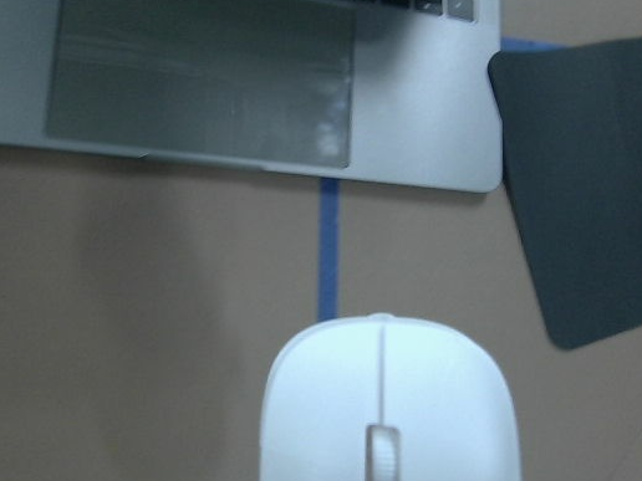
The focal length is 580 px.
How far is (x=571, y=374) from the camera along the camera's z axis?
11.93 inches

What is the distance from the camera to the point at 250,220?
0.28m

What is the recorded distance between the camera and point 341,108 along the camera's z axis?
0.29 metres

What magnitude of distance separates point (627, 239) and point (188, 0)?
0.27 meters

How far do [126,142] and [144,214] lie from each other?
33 millimetres

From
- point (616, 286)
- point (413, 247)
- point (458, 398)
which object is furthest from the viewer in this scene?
point (616, 286)

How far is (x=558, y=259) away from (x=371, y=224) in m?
0.11

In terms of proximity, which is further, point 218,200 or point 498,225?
point 498,225

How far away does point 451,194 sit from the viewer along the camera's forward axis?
0.996 feet

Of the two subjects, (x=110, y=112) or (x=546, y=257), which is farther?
(x=546, y=257)

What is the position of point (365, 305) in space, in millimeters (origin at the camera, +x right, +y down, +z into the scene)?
(22, 32, 283)

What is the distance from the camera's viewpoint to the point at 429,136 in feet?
0.98

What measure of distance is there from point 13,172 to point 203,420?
0.14 meters

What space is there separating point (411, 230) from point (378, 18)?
11.2 cm

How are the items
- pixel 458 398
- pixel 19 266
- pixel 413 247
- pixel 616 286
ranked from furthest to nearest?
pixel 616 286 → pixel 413 247 → pixel 19 266 → pixel 458 398

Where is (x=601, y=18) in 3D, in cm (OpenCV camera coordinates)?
(17.1, -13.5, 34.9)

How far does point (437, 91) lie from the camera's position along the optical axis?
0.30 metres

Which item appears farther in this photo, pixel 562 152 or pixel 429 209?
pixel 562 152

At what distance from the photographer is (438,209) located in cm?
30.1

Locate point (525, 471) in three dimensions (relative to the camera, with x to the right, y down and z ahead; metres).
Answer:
(0.104, 0.118, 0.288)

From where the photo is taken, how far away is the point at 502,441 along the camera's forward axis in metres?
0.12

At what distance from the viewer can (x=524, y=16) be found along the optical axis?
0.34 meters
